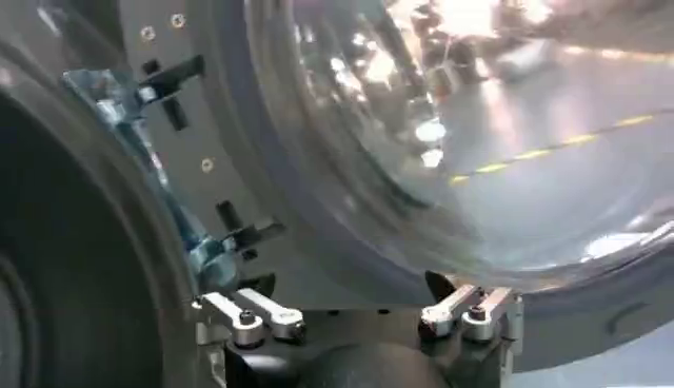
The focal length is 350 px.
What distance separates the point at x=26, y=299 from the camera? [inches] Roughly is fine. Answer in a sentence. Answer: From the lens, the point at x=26, y=299 is about 24 in away.
